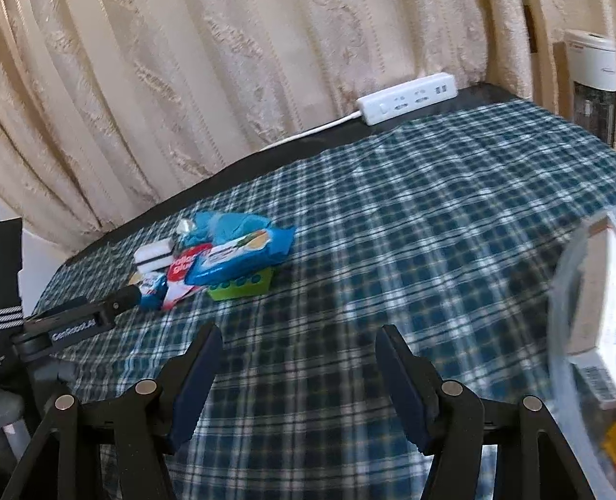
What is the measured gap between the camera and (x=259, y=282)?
259 millimetres

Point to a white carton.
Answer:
[610, 310]

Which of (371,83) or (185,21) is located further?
(371,83)

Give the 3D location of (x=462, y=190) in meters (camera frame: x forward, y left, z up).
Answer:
(0.258, -0.150, 0.057)

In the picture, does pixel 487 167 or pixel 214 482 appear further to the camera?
pixel 487 167

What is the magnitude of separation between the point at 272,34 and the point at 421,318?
1.473 ft

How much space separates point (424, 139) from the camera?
35.8 cm

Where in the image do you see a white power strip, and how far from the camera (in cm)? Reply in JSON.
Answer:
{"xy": [408, 98], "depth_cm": 43.2}

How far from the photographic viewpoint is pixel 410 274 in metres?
0.216

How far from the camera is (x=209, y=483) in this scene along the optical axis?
147 millimetres

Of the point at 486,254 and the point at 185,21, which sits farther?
the point at 185,21

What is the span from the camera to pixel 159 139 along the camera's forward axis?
18.87 inches

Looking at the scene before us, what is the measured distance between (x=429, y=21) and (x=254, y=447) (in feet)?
1.911

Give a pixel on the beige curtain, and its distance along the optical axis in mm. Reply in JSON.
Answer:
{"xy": [200, 44], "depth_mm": 363}

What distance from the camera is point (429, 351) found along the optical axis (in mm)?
168

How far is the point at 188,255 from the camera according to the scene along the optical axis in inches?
12.82

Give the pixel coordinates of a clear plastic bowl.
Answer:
(560,358)

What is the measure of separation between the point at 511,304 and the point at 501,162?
18.2 cm

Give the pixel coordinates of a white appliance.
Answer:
(594,78)

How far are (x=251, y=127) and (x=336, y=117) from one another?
0.152 meters

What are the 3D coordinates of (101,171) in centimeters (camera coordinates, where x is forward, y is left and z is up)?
(48.9, 42.4, 16.4)

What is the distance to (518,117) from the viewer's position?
31.7cm
